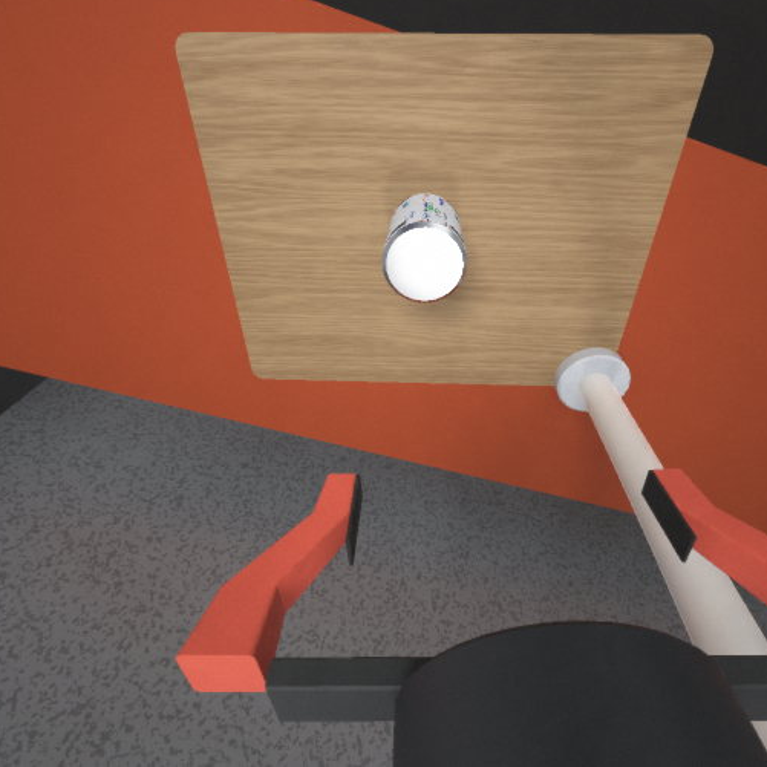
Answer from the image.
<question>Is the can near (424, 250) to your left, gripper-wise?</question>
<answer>Yep.</answer>
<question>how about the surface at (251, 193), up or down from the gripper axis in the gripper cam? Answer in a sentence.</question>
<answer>Go up to aim at the surface at (251, 193).</answer>
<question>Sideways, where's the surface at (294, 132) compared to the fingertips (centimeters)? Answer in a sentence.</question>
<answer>It comes to 14.6 centimeters left.</answer>
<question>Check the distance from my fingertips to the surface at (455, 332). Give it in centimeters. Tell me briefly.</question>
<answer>Something like 39.3 centimeters.</answer>
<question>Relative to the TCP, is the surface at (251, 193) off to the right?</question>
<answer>Nope.</answer>
